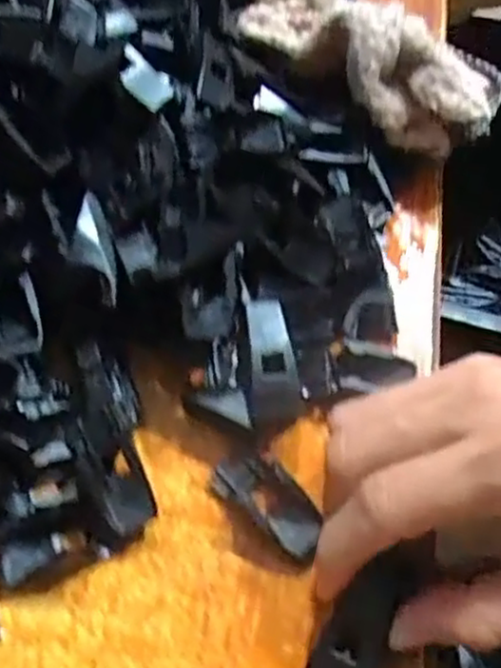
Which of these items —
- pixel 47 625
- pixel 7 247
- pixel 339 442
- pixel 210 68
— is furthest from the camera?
pixel 210 68

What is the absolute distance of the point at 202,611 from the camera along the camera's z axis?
0.233 metres

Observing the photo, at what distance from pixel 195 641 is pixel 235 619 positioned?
14 millimetres

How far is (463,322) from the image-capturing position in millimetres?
616

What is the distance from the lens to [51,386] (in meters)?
0.265

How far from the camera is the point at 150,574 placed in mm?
239

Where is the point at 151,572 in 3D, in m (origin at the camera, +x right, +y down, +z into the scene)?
(-0.032, 0.076, 0.239)

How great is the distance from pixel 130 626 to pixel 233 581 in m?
0.034

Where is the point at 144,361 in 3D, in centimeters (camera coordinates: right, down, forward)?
(-3.9, 1.0, 27.4)

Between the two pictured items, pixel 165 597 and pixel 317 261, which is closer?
pixel 165 597

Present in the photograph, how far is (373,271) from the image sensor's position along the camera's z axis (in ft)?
0.881

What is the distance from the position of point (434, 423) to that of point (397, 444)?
0.012 metres

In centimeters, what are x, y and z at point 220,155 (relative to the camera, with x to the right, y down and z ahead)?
(-1.1, -6.6, 26.7)

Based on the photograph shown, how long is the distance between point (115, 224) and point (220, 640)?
139 mm

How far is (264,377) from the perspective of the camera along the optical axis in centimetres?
24.4

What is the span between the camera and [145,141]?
0.264 m

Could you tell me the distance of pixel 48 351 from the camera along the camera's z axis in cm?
26.9

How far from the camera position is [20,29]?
0.843ft

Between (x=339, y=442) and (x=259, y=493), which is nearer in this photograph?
(x=339, y=442)

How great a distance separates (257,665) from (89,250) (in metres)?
0.140

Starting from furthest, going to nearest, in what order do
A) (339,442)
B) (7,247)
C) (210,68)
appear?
(210,68) > (7,247) > (339,442)

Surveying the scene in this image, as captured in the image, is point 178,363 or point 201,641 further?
point 178,363
